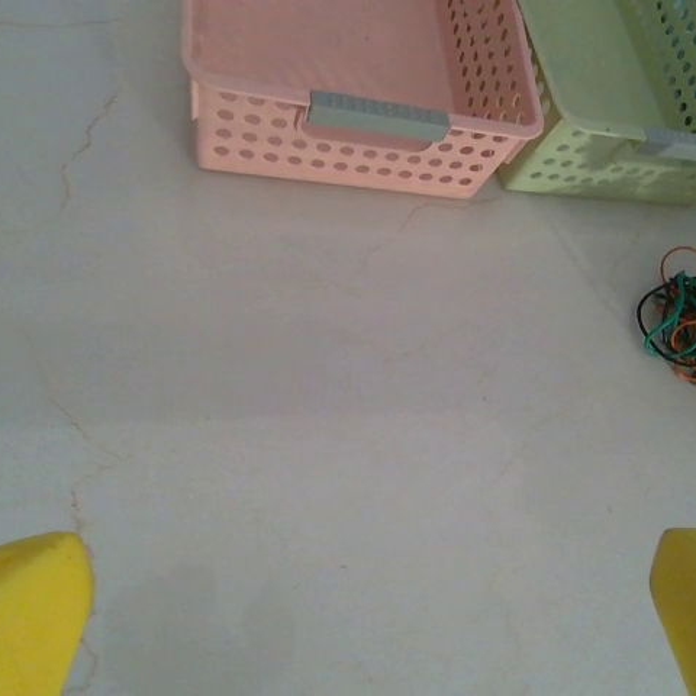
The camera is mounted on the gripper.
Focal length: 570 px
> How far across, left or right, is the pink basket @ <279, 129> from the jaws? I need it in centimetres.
5.0 cm left
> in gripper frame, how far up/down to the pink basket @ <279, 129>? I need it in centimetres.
4.4 cm up
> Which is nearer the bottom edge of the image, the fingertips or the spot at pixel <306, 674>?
the spot at pixel <306, 674>
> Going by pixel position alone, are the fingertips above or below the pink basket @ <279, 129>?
below
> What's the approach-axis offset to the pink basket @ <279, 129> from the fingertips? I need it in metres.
about 0.272 m
